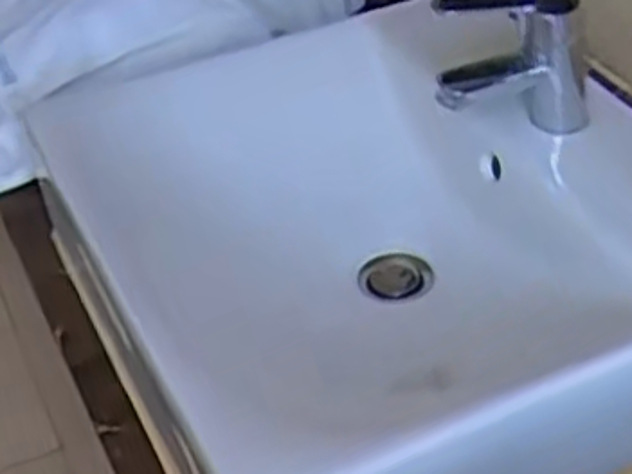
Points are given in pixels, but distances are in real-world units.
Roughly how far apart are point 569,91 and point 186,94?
321mm

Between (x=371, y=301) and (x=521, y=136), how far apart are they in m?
0.189

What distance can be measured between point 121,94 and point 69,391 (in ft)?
2.856

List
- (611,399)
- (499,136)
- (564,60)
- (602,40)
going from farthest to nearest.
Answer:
1. (602,40)
2. (499,136)
3. (564,60)
4. (611,399)

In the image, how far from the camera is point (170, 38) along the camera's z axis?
1006 mm

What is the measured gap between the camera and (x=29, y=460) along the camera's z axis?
1608mm

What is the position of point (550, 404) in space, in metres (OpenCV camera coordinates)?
(0.141, 0.101, 0.608)

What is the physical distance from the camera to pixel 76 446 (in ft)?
5.240

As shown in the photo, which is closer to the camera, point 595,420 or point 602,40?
point 595,420

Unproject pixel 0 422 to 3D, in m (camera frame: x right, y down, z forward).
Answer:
(-0.499, 0.295, 1.659)

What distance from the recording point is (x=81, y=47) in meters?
1.004

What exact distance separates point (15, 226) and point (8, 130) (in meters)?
0.088

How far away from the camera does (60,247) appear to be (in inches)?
36.36

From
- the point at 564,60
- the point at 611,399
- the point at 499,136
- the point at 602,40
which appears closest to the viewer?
the point at 611,399

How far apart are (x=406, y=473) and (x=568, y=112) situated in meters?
0.352

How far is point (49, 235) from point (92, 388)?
19.8 cm

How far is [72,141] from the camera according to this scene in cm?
88.3

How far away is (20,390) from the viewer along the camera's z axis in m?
1.700

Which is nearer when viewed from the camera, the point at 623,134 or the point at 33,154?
the point at 623,134

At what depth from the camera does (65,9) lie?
1.024m

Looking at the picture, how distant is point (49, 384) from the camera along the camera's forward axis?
1675 mm

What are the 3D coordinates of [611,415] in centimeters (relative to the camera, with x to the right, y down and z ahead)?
(19.1, 11.5, 64.9)

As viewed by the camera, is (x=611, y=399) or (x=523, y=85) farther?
(x=523, y=85)
